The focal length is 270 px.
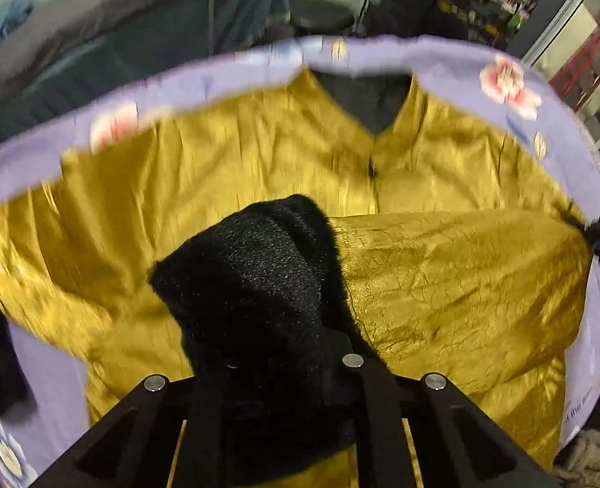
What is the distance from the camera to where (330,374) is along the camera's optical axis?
0.079 meters

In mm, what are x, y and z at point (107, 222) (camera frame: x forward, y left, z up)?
(165, 145, 16)

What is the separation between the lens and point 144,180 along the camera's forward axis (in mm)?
193

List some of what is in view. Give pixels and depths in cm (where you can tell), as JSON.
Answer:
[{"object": "gold jacket", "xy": [217, 172], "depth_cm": 21.0}, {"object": "black fur cuff", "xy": [261, 291]}]

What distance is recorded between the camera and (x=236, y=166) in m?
0.214

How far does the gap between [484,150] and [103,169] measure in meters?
0.372

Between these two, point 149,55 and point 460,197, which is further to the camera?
point 149,55

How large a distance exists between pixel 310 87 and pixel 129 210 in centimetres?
20.7

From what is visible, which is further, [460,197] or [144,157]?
[460,197]

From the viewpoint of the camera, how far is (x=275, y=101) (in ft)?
0.772

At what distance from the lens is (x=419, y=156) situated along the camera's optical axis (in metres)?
0.237

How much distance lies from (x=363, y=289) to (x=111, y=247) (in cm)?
19.1

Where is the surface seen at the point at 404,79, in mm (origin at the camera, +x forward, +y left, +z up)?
(275, -134, 207)

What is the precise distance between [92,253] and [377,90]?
1.129 feet

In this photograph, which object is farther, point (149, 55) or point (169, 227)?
point (149, 55)

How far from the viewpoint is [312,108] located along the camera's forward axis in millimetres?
237

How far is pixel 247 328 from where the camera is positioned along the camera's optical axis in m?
0.091

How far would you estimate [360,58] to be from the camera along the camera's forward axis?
323 millimetres
